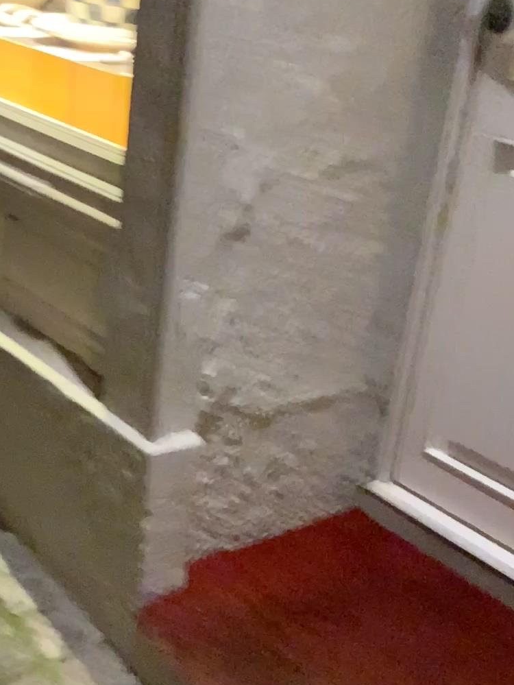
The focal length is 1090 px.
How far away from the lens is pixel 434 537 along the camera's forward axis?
6.30ft

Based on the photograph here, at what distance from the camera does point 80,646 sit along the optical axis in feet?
5.65

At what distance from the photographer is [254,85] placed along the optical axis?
1.53m

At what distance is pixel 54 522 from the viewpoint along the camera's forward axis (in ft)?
6.01

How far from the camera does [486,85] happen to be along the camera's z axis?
178cm

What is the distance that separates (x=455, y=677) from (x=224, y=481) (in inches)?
18.7

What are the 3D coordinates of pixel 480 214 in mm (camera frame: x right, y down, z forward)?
(363, -206, 1810)

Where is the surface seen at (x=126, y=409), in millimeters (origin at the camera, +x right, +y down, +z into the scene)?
(-198, 102, 1650)

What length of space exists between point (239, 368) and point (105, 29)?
76cm

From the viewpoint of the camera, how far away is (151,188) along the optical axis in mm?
1537

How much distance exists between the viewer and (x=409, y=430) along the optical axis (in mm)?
1981

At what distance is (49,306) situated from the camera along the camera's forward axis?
192 centimetres

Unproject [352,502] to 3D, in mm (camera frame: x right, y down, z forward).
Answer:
(177, 296, 2018)

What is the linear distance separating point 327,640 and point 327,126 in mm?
776

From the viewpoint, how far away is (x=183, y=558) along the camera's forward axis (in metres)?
1.77
